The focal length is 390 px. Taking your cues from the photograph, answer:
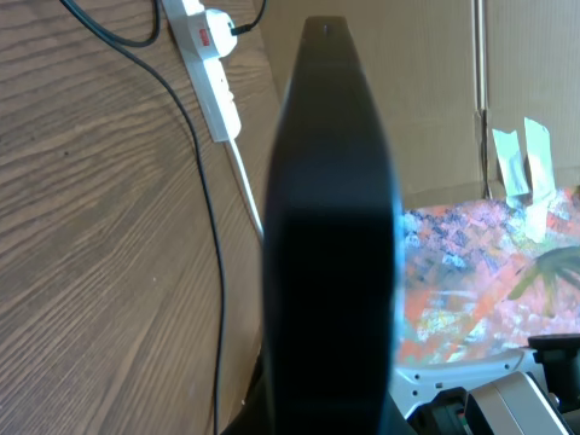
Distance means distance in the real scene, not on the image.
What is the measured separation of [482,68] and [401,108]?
0.183 meters

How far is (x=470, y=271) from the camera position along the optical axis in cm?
102.8

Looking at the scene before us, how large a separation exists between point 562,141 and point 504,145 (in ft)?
0.421

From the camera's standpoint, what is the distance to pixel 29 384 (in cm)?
23.9

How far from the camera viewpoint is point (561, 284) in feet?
3.345

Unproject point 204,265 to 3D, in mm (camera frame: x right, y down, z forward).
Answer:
(-94, 54, 452)

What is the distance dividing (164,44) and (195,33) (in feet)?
0.114

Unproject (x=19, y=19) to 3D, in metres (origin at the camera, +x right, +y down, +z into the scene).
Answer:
(-0.174, -0.128, 0.271)

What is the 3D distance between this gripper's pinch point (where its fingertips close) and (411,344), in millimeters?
1186

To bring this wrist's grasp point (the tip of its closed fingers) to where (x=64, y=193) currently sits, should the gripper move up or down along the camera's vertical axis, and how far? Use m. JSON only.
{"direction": "up", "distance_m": 0.050}

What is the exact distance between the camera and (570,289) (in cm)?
102.4

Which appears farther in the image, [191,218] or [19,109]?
[191,218]

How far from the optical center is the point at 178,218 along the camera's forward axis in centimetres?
41.5

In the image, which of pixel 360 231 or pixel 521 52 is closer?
pixel 360 231

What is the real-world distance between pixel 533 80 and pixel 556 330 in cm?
76.2

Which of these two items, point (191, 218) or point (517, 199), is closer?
point (191, 218)

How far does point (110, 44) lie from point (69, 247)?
0.588 feet

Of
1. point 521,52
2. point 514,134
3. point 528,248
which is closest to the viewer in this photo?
point 521,52

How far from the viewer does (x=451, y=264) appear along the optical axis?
102.3 centimetres

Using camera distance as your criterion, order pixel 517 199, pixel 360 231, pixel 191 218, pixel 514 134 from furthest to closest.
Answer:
1. pixel 517 199
2. pixel 514 134
3. pixel 191 218
4. pixel 360 231

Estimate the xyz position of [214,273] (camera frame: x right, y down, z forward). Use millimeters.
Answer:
(-87, 66, 471)

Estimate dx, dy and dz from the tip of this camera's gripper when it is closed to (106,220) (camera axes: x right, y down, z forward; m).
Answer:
(-0.149, -0.032, 0.223)

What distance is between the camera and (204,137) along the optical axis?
0.497 m

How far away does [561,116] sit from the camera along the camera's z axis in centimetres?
80.0

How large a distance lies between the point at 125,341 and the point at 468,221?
0.872 meters

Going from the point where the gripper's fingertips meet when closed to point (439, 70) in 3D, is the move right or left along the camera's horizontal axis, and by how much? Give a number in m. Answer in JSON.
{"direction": "right", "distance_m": 0.307}

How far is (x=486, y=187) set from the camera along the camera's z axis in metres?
0.905
